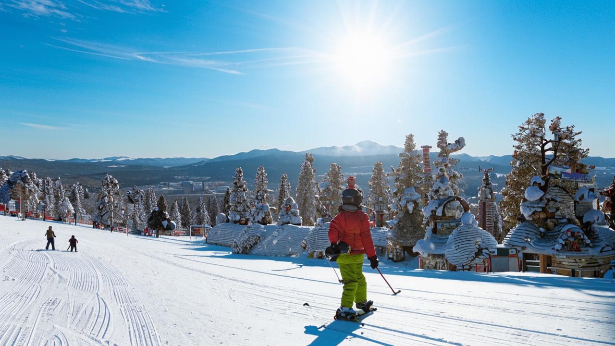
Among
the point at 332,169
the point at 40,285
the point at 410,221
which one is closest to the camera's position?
the point at 40,285

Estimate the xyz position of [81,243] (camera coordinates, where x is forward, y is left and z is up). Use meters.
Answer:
(23.58, 14.47, -4.51)

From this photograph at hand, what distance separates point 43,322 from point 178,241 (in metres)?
28.7

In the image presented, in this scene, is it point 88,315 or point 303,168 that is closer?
point 88,315

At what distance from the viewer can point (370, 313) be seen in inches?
213

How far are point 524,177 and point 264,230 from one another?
18.6 metres

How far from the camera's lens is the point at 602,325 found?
4223mm

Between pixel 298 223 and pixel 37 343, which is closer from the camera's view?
pixel 37 343

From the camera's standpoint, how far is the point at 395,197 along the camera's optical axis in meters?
27.0

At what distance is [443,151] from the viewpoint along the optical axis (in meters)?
18.4

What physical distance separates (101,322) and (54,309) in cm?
144

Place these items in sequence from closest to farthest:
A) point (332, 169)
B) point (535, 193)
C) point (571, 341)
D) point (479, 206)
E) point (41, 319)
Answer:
point (571, 341), point (41, 319), point (535, 193), point (479, 206), point (332, 169)

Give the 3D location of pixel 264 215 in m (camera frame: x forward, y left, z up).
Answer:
(26.56, 3.07, -3.03)

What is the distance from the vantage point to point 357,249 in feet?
17.6

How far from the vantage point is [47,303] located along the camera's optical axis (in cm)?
646

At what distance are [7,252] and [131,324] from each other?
17007 millimetres

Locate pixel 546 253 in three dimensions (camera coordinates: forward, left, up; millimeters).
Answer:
(12633, -8182, -2777)

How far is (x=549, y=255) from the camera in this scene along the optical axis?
13.4m

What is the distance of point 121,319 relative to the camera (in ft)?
17.5

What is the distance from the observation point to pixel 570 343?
377 centimetres

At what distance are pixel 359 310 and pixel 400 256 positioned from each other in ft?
56.3

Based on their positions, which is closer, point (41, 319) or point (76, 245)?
point (41, 319)

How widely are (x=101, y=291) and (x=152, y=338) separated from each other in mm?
3821
